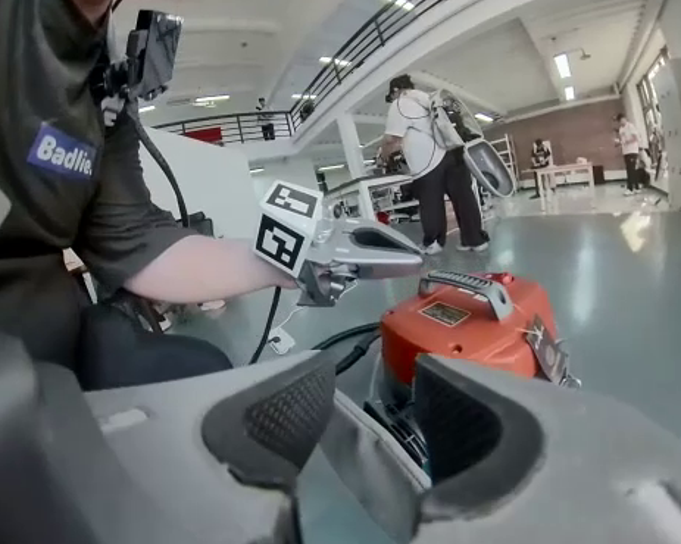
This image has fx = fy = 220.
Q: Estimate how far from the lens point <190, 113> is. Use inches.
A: 242.8 inches
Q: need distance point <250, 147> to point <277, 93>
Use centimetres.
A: 289.2 centimetres
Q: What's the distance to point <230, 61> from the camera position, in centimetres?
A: 471.9 centimetres
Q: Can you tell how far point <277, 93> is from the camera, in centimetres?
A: 585.8 centimetres
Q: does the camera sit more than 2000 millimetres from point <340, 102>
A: yes
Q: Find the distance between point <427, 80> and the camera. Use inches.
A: 106.1 inches
